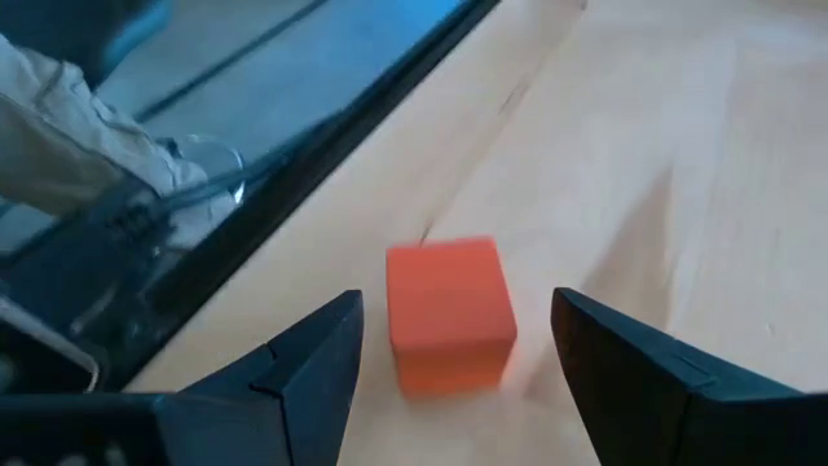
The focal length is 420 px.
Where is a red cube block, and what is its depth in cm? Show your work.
Location: (446, 311)
Edge pixels: (389, 326), (512, 310)
Size in pixels = √((512 − 389)² + (326 − 310)²) = 124 px
True size ≈ 2.8 cm
Depth = focal length × true size ÷ size in pixels = 420 × 2.8 ÷ 124 = 9.5 cm
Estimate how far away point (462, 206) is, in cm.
16.2
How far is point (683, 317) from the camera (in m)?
0.13
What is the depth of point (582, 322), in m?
0.09
